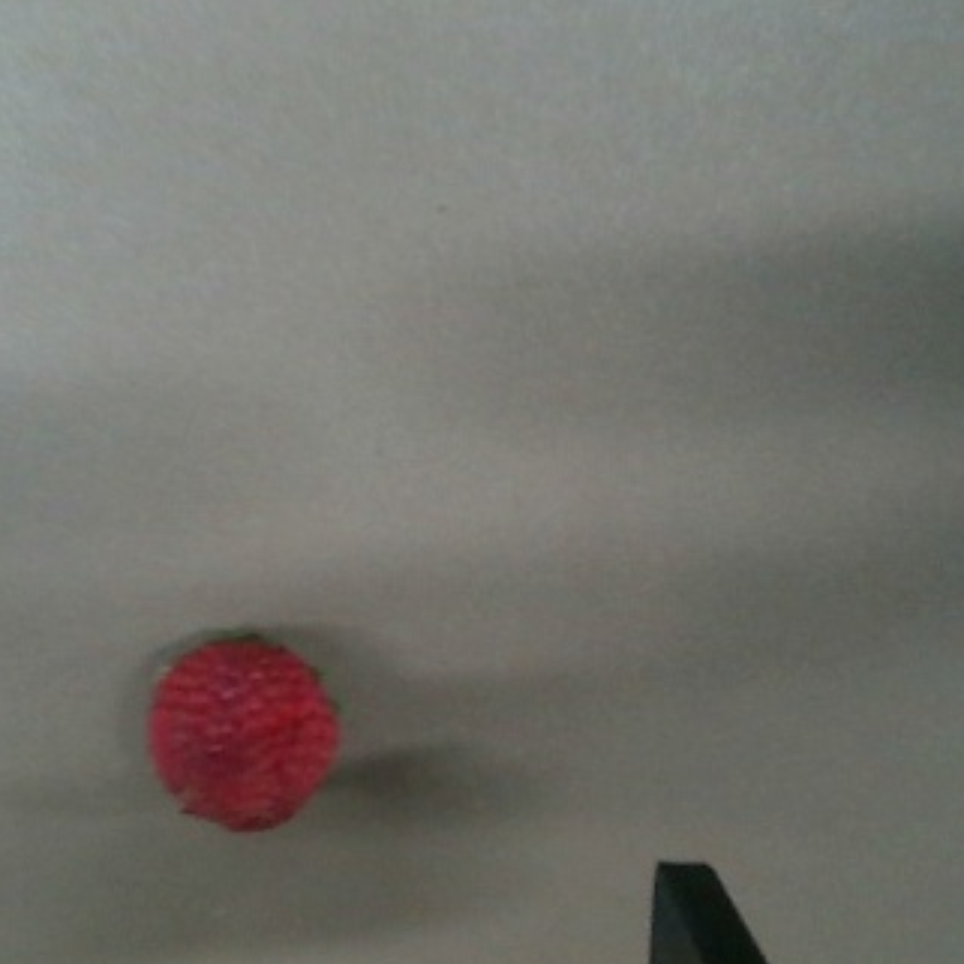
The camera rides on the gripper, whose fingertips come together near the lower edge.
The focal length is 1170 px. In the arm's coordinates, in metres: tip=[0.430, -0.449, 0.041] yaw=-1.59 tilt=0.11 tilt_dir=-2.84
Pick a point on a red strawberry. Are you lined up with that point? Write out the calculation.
Red strawberry: pixel (244, 731)
Going straight down, the gripper lands at: (318, 784)
Offset right in the picture ≈ -0.010 m
Offset up in the picture ≈ 0.021 m
Picture right, in the arm's axes = (cos(yaw), sin(yaw)) = (cos(-1.59), sin(-1.59)) = (-0.019, -1.000)
Picture up, in the arm's axes = (-sin(yaw), cos(yaw)) = (1.000, -0.019)
Move = offset right × picture right + offset up × picture up = -0.010 × (-0.019, -1.000) + 0.021 × (1.000, -0.019) = (0.021, 0.010) m
New position = tip + move = (0.430, -0.449) + (0.021, 0.010) = (0.451, -0.439) m
Distance to move = √(0.021² + 0.010²) = 0.023 m
Lined up (within 0.02 m)? 0.023 ≥ 0.02, so no
